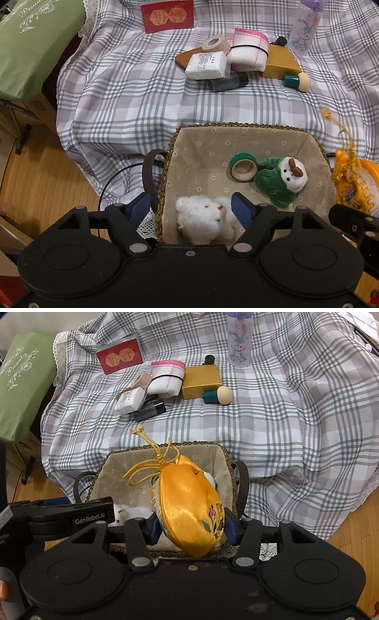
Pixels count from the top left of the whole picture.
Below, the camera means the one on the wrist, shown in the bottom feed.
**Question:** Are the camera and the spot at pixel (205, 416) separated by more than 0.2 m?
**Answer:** yes

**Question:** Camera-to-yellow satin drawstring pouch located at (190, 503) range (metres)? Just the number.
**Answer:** 0.108

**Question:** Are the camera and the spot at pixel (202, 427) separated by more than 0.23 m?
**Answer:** yes

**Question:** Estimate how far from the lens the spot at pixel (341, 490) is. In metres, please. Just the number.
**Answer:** 0.220

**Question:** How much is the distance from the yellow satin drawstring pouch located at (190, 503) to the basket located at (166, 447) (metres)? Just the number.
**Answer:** 0.222

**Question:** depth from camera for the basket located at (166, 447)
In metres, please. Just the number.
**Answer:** 0.315

